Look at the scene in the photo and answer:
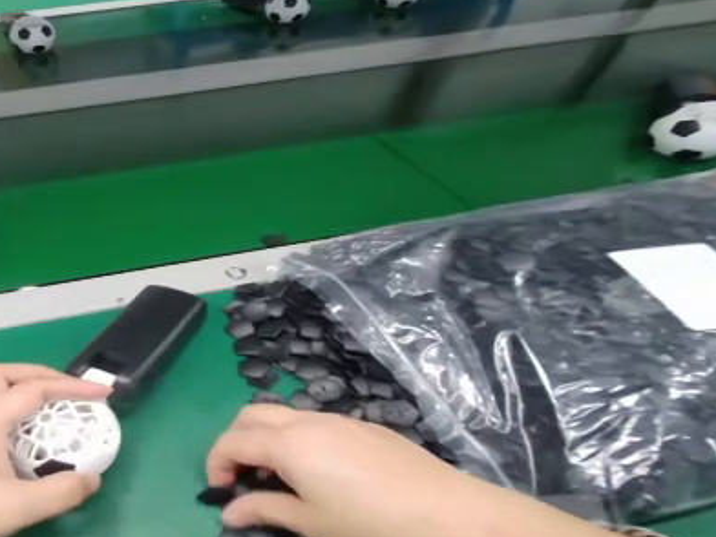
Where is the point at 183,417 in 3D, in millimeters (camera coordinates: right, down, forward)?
(-95, 116, 319)

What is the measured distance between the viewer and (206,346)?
0.364m

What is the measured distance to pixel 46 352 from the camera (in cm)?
32.6

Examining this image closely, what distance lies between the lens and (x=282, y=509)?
0.263 metres

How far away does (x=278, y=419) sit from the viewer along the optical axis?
0.915 ft

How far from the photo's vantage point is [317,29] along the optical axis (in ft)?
3.038

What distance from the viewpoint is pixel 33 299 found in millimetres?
366

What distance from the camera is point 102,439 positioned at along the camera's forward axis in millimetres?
256

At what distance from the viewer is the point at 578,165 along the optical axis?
672mm

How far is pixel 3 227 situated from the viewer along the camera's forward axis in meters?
0.429
